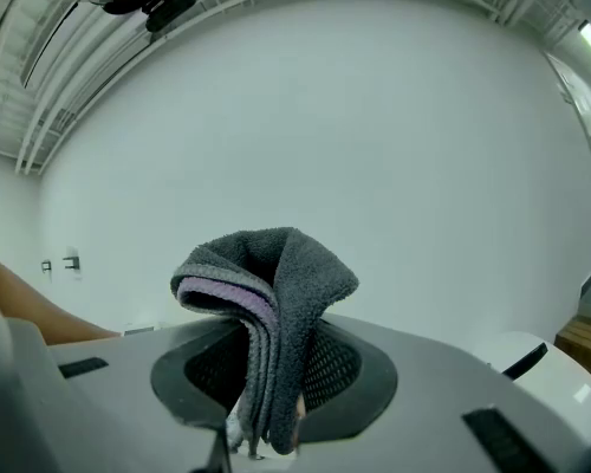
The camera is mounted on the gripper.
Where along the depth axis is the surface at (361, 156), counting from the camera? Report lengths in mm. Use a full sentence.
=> The surface at (361, 156) is at a depth of 565 mm.
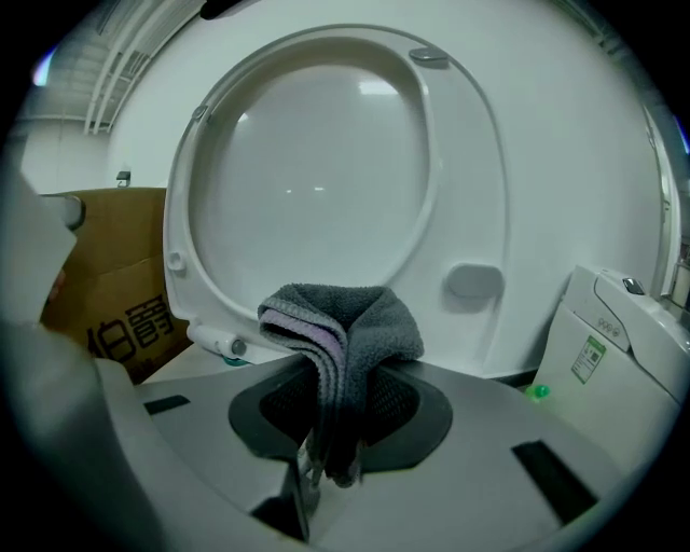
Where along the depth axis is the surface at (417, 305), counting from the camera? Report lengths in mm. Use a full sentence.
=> The surface at (417, 305) is at a depth of 117 mm.
